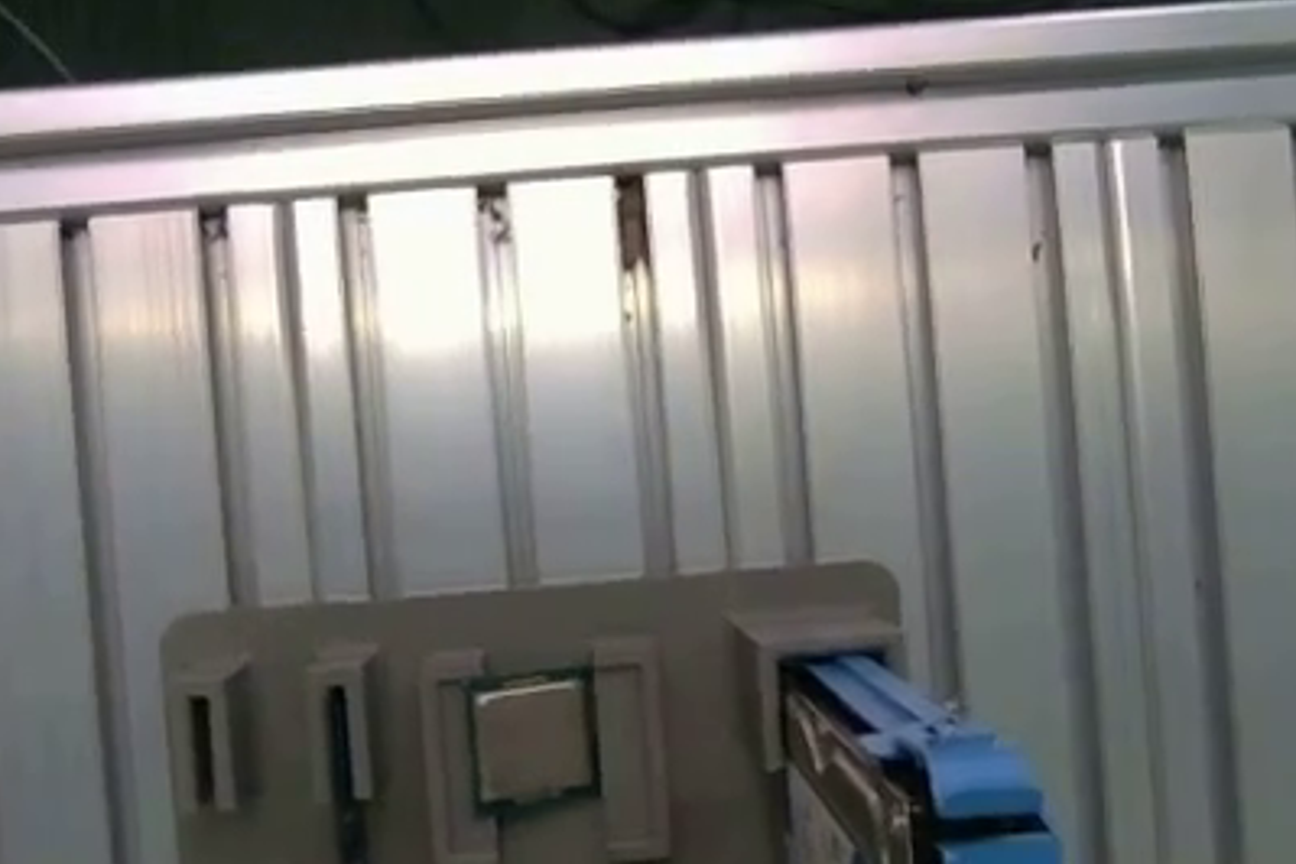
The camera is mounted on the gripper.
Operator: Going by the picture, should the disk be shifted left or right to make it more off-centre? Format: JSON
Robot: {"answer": "right"}
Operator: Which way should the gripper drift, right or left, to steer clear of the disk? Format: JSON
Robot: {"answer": "left"}
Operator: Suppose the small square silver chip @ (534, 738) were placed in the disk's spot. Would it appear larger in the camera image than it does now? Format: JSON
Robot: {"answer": "yes"}
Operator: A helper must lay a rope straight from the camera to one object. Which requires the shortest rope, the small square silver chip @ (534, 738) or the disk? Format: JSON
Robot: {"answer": "the disk"}
